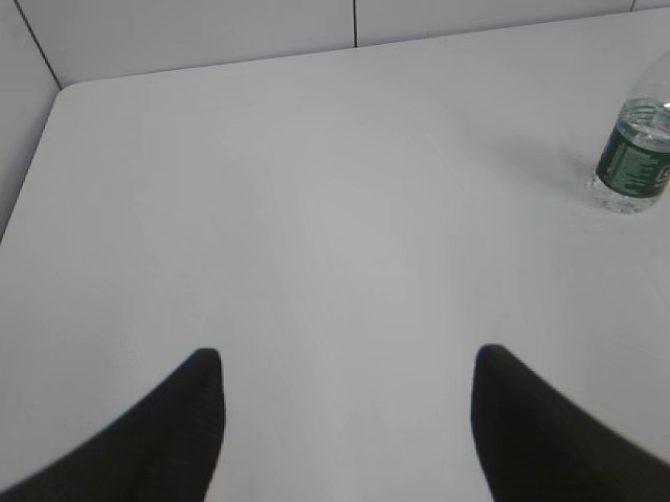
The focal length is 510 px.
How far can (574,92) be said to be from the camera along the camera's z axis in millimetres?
601

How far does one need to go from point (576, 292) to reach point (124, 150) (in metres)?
0.48

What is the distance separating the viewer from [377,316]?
408mm

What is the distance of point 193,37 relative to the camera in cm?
66.6

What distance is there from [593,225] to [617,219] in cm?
2.4

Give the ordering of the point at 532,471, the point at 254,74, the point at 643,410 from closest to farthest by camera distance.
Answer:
1. the point at 532,471
2. the point at 643,410
3. the point at 254,74

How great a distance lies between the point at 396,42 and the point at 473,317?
44.5 cm

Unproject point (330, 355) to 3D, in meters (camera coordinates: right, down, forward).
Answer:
(-0.004, 0.091, 0.387)

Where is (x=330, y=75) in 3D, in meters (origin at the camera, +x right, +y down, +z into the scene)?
(-0.006, -0.201, 0.656)

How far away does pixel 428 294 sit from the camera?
419 mm

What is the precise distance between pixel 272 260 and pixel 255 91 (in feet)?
0.92

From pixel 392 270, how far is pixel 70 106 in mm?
470

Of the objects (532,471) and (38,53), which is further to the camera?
(38,53)

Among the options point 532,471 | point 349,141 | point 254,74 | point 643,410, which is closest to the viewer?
point 532,471

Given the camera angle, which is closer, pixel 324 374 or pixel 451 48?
pixel 324 374

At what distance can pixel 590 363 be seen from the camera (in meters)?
0.37

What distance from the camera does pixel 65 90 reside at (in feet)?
2.20

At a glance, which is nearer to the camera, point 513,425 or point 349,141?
point 513,425

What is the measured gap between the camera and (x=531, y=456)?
3.39 inches

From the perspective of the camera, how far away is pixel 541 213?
1.552 feet

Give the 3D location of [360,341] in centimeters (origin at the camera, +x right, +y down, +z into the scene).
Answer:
(2.0, 8.2, 39.4)

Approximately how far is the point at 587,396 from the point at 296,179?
1.048 ft

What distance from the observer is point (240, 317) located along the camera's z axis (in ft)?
1.36
